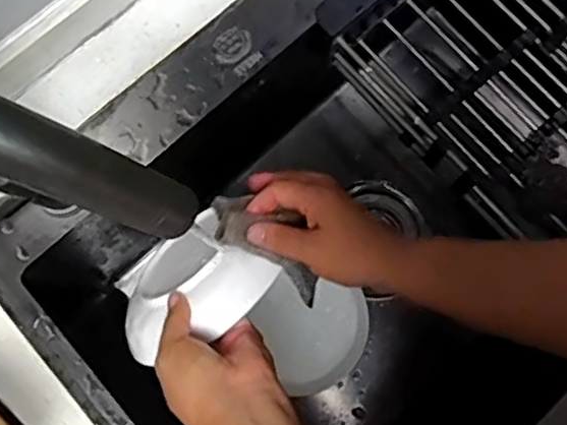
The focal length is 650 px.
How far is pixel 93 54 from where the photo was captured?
58.7 cm

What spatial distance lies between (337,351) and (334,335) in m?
0.016

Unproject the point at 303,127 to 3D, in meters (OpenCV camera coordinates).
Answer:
(0.025, -0.104, 0.777)

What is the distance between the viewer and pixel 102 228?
24.76 inches

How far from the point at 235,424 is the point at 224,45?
330 millimetres

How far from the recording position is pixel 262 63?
0.572m

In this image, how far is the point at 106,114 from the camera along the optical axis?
57.9 cm

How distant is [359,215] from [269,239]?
0.229 ft

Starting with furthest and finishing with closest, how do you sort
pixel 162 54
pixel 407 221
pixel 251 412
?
1. pixel 407 221
2. pixel 162 54
3. pixel 251 412

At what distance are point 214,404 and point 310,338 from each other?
275 mm

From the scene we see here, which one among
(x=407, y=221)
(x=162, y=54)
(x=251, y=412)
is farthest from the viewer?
(x=407, y=221)

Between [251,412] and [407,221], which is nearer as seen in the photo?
[251,412]

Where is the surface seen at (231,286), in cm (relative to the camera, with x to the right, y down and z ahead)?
(-3.7, 5.3, 48.6)

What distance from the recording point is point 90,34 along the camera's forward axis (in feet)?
1.880

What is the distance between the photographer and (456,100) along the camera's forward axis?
635mm

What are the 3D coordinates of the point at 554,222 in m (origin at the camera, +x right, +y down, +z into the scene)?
(0.257, 0.008, 0.604)

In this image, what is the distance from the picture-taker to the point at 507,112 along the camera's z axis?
2.085 ft

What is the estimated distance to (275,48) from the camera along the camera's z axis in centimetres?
57.5

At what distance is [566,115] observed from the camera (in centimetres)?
63.0

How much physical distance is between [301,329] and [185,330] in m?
0.231

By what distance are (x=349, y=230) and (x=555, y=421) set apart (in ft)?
0.795
